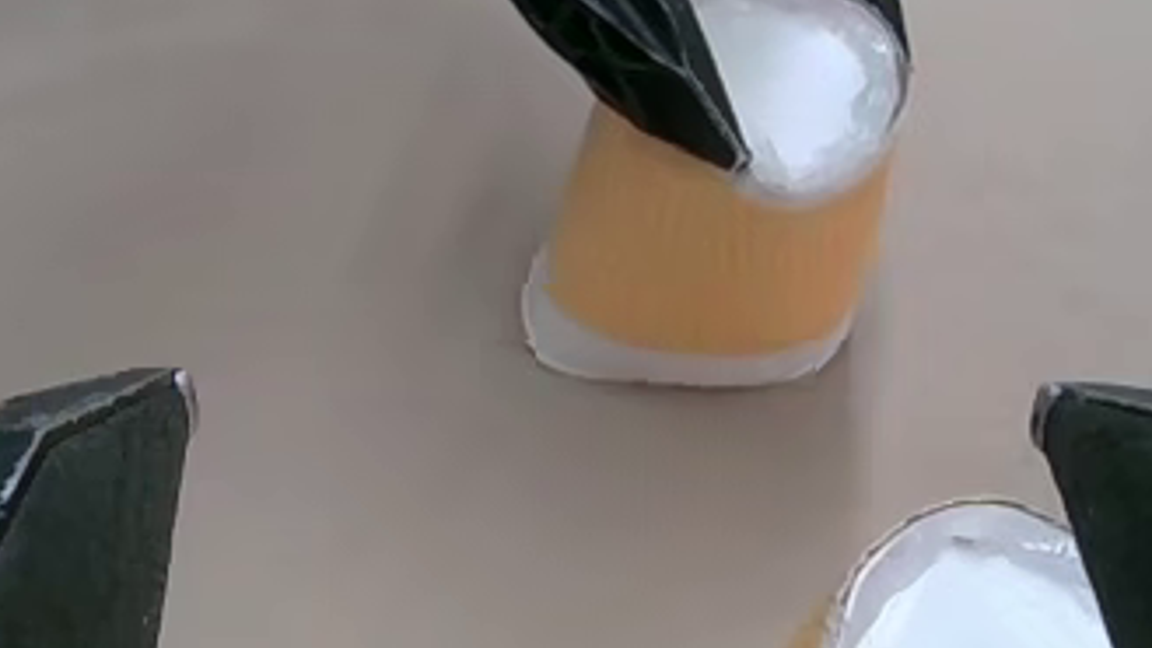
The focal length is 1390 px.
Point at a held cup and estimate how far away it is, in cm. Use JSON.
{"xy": [730, 218], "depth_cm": 26.5}
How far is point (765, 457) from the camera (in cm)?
29.2
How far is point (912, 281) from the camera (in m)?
0.33
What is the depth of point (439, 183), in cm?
33.6
